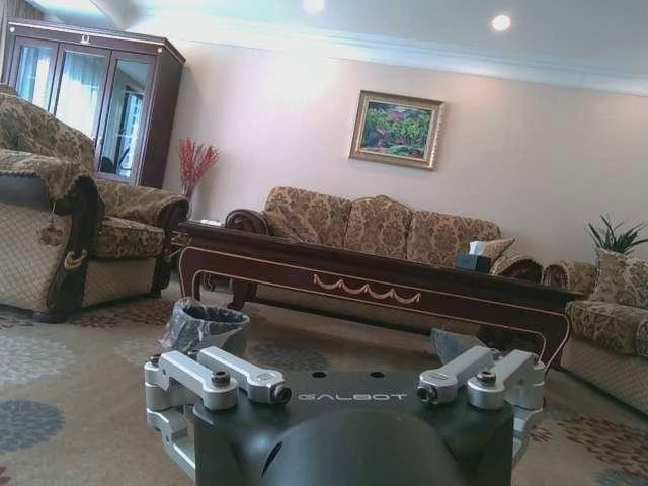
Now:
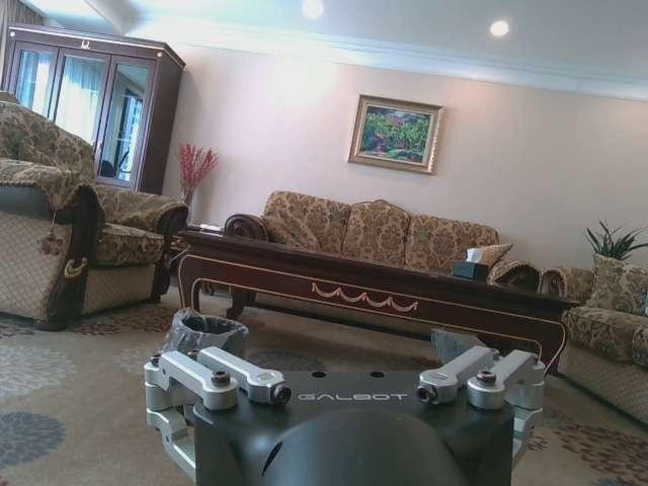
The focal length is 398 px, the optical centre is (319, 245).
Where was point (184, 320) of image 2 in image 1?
[185, 309]
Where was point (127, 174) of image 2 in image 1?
[127, 171]
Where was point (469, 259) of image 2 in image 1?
[472, 252]
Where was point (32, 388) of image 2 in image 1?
[32, 377]
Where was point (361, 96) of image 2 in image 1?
[362, 92]
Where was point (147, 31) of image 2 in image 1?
[147, 27]
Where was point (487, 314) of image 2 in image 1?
[490, 305]
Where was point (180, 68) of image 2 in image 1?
[180, 63]
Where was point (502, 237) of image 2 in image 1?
[504, 233]
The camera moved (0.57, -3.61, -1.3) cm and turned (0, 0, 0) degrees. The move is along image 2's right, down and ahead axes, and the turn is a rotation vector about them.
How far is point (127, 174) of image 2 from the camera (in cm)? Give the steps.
Same point in image 1: (127, 171)
Lens distortion: small
With the camera's turn undone = (127, 171) rotated by (0, 0, 0) degrees = (127, 171)
Parallax in y = 171 − 174 = -3 px, too small to triangulate
Estimated depth ≈ 365.6 cm
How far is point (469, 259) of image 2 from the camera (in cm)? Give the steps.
Same point in image 1: (472, 252)
Lens distortion: small
With the camera's turn undone = (472, 252) rotated by (0, 0, 0) degrees = (472, 252)
Parallax in y = 252 − 259 = -7 px, too small to triangulate
Estimated depth ≈ 201.9 cm
